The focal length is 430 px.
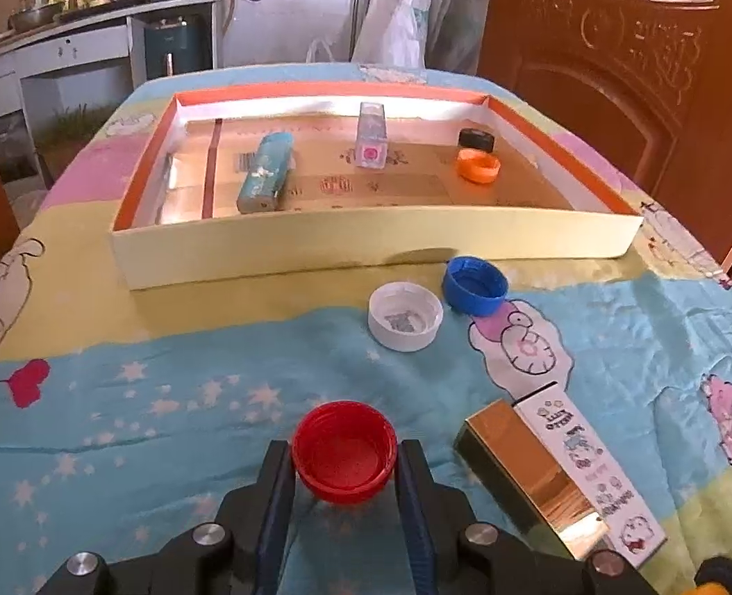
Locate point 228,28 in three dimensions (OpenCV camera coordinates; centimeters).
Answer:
(-60.8, -125.8, 161.1)

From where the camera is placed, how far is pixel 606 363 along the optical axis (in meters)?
0.177

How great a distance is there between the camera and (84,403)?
0.132m

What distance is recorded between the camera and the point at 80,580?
52mm

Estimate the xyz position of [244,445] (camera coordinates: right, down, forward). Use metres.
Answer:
(-0.040, 0.049, 0.131)

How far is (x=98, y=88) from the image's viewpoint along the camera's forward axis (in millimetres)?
1465

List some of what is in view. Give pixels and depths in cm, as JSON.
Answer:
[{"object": "red cap", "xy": [344, 460], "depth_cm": 11.9}]

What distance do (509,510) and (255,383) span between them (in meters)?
0.100

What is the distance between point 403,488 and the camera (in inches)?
3.95

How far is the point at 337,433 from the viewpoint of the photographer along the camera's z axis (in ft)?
0.407

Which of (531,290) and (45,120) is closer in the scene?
(531,290)

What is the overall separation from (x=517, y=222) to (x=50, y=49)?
5.815 ft

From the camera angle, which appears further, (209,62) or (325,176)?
(209,62)

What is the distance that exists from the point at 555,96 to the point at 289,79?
60.1 cm

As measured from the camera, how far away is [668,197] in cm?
55.8

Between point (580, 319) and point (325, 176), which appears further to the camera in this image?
point (325, 176)

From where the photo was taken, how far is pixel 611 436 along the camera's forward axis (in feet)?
0.484

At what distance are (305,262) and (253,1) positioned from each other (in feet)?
6.537
